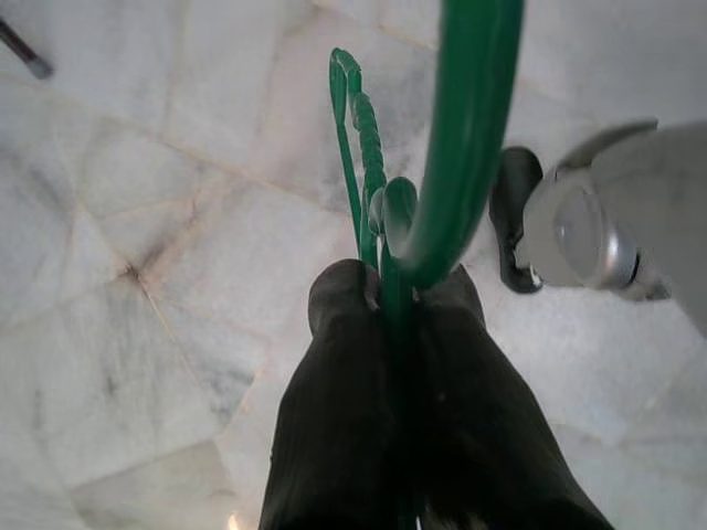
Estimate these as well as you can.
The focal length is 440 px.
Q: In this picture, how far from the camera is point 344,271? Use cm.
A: 8.6 centimetres
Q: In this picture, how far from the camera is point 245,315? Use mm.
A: 680 millimetres
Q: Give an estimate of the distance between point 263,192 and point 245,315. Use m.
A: 0.189 metres
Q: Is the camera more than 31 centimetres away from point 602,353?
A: yes
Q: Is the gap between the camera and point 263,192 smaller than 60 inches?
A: yes
